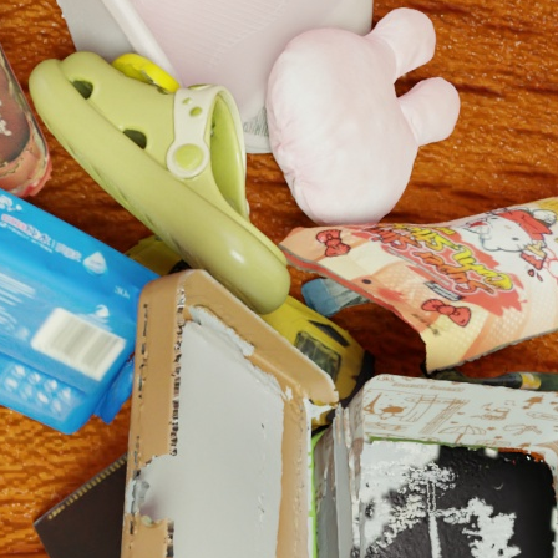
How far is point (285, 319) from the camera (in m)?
0.605
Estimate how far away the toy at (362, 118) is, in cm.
69.3
